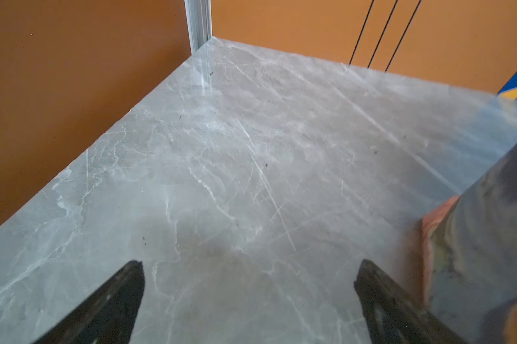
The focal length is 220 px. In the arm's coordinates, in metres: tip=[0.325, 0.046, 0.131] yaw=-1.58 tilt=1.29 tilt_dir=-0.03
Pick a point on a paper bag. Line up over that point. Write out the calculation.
Paper bag: pixel (506, 226)
Where the gripper would land: (236, 331)
Gap right in the picture ≈ 0.137 m
Gap up in the picture ≈ 0.024 m
Picture right, in the arm's axes = (cos(yaw), sin(yaw)) = (cos(-1.58), sin(-1.58)) = (-0.009, -1.000)
Picture up, in the arm's axes = (-sin(yaw), cos(yaw)) = (1.000, -0.009)
Move = gap right × picture right + gap up × picture up = 0.137 × (-0.009, -1.000) + 0.024 × (1.000, -0.009) = (0.023, -0.137) m
Goal = tip + move = (0.325, 0.046) + (0.023, -0.137) = (0.348, -0.091) m
Length of the move = √(0.023² + (-0.137)²) = 0.139 m
Lined up before the move (within 0.02 m)? 0.139 ≥ 0.02, so no
